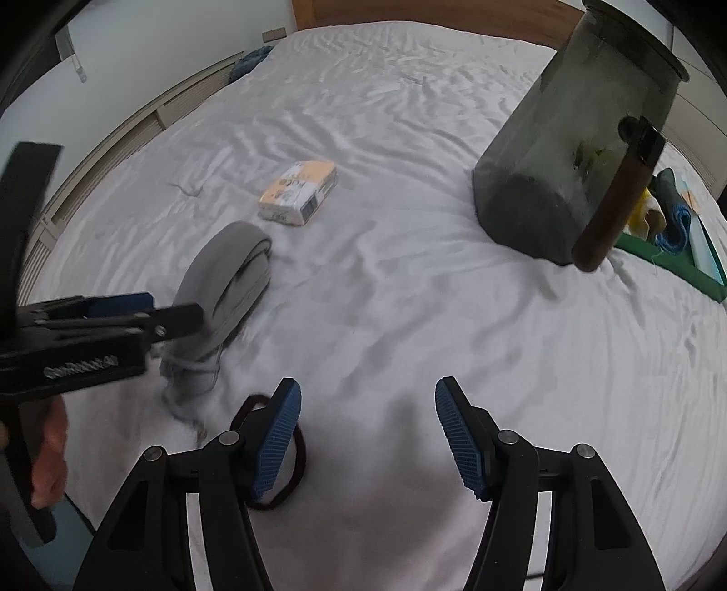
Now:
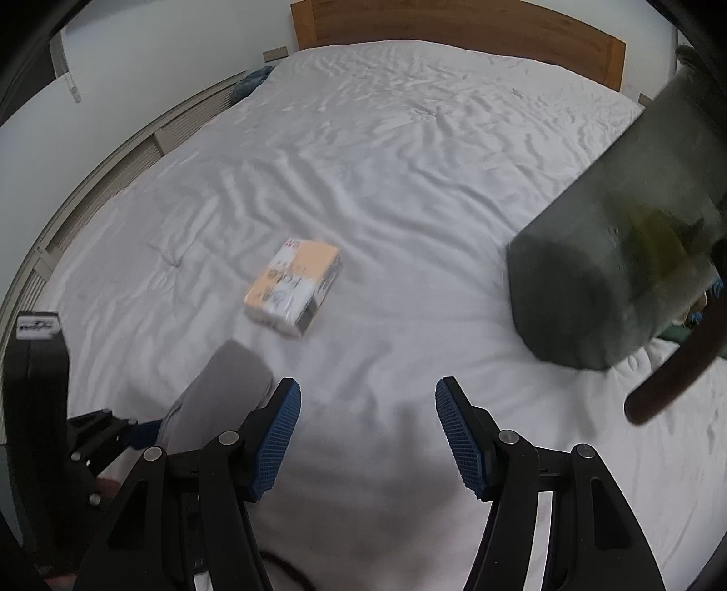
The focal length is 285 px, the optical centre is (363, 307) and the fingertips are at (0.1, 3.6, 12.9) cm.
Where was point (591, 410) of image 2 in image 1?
[552, 283]
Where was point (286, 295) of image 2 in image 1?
[294, 193]
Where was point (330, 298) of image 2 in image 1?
[328, 200]
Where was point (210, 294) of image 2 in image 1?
[227, 207]
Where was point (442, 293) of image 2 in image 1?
[417, 194]
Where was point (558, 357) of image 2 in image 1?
[516, 245]
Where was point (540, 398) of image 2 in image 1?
[500, 266]
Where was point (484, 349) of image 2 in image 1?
[451, 228]
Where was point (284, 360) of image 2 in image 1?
[289, 243]
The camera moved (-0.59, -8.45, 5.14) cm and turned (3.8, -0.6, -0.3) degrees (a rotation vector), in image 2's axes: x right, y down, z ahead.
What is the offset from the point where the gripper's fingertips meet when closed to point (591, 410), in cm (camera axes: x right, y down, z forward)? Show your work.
In image 1: (552, 283)
Lens distortion: too large to triangulate
Depth by eye ≈ 15.0 cm
Right of the camera ≈ 17.1 cm
Down from the camera ≈ 7.7 cm
Offset = (right, down, depth) - fingertips = (17.1, 7.7, 15.0) - (0.1, 3.6, 12.9) = (17.0, 4.1, 2.1) cm
Between the fingers? no
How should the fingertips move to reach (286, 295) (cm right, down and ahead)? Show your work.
In image 1: (294, 193)
Lens distortion: too large to triangulate
Depth by eye ≈ 20.5 cm
Right of the camera = (x - centre x) · depth / focal length = (286 - 363) · 20.5 / 285 = -5.5 cm
Down from the camera = (y - centre y) · depth / focal length = (295 - 307) · 20.5 / 285 = -0.9 cm
Offset = (right, down, depth) - fingertips = (-5.5, -0.9, 20.5) - (0.1, 3.6, 12.9) = (-5.6, -4.5, 7.6) cm
Between the fingers? no
